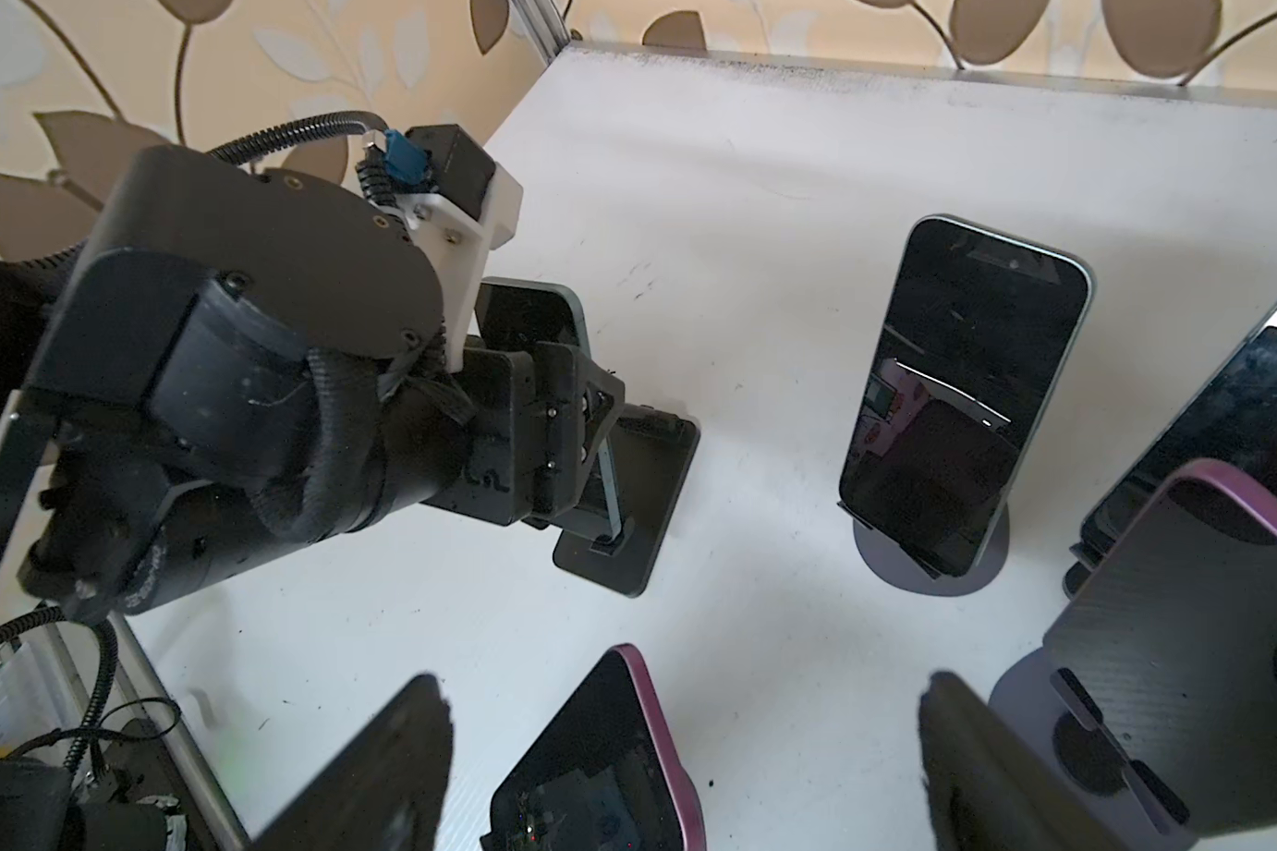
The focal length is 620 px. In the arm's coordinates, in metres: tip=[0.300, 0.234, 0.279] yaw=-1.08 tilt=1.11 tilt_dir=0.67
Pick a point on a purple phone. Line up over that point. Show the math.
Purple phone: pixel (601, 784)
Spot straight below the gripper: (865, 795)
Error right in the image ≈ -0.086 m
Error up in the image ≈ -0.002 m
Image right, in the arm's axes = (cos(yaw), sin(yaw)) = (cos(-1.08), sin(-1.08)) = (0.471, -0.882)
Image up, in the arm's axes = (-sin(yaw), cos(yaw)) = (0.882, 0.471)
Move = error right × image right + error up × image up = -0.086 × (0.471, -0.882) + (-0.002) × (0.882, 0.471) = (-0.042, 0.075) m
Target = tip + move = (0.300, 0.234) + (-0.042, 0.075) = (0.258, 0.309) m
Distance to move = √((-0.042)² + 0.075²) = 0.086 m
Already lined up (within 0.02 m)? 0.086 ≥ 0.02, so no
